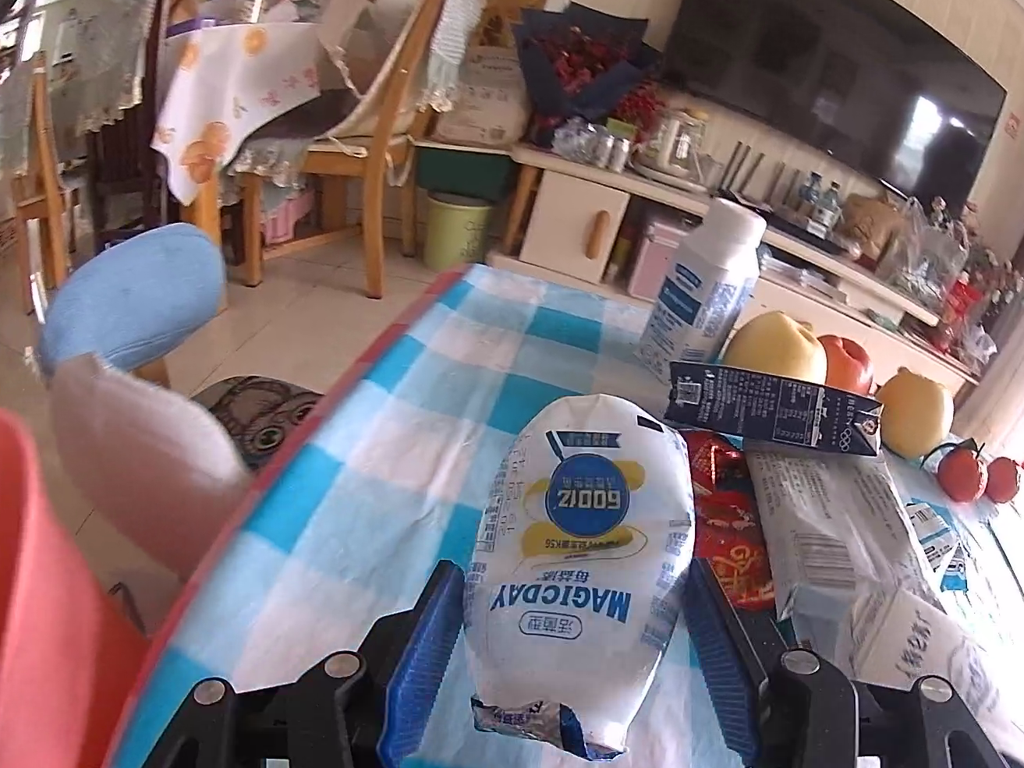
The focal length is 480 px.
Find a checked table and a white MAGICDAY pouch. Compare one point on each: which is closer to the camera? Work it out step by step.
Checked table: at (387, 496), depth ≈ 20.1 cm
White MAGICDAY pouch: at (583, 550), depth ≈ 11.0 cm
Depths: 11.0 < 20.1
Closer to the camera: white MAGICDAY pouch
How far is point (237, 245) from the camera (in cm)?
107.4
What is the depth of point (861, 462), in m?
0.251
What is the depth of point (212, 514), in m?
0.172
